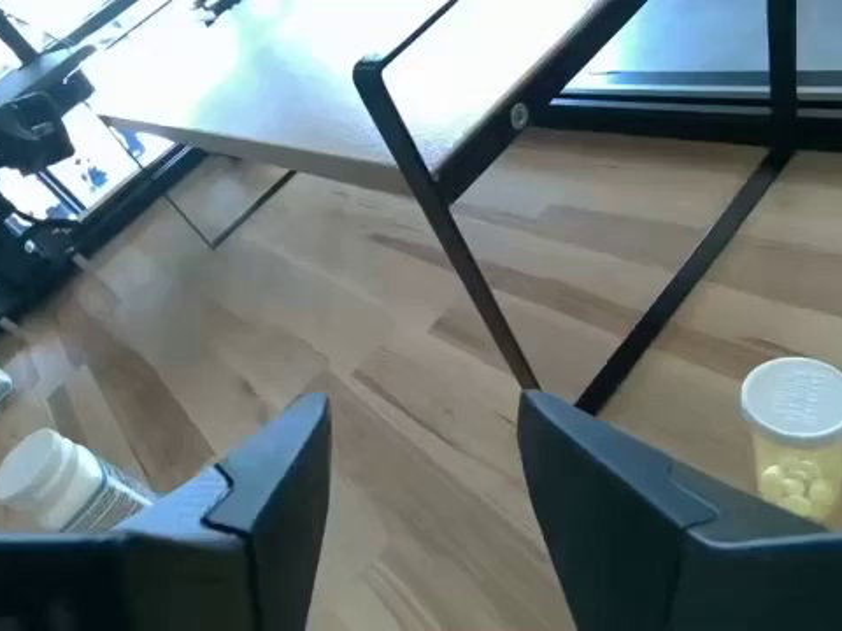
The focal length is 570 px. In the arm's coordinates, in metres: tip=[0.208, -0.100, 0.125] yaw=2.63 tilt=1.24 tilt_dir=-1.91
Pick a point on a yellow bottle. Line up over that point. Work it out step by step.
Yellow bottle: pixel (802, 409)
Spot straight below the gripper: below the image
Offset right in the image ≈ 0.079 m
Offset up in the image ≈ 0.032 m
Image right, in the arm's axes = (cos(yaw), sin(yaw)) = (cos(2.63), sin(2.63)) = (-0.872, 0.490)
Image up, in the arm's axes = (-sin(yaw), cos(yaw)) = (-0.490, -0.872)
Move = offset right * image right + offset up * image up = 0.079 * (-0.872, 0.490) + 0.032 * (-0.490, -0.872) = (-0.085, 0.011) m
Target = tip + move = (0.208, -0.100) + (-0.085, 0.011) = (0.123, -0.089) m
Distance to move = sqrt((-0.085)^2 + 0.011^2) = 0.086 m
Already lined up (within 0.02 m)? 0.086 >= 0.02, so no
